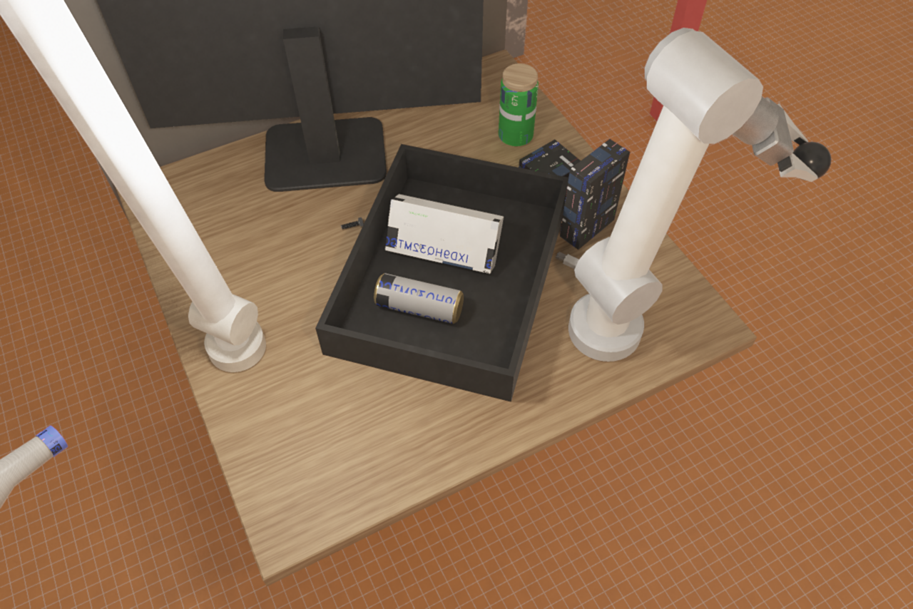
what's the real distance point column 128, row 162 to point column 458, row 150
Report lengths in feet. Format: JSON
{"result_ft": 2.5}
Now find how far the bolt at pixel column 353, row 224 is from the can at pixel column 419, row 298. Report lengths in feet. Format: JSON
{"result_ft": 0.7}
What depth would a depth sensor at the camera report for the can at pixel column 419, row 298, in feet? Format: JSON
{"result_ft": 4.1}
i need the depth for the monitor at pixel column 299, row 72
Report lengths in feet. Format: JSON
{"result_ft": 4.3}
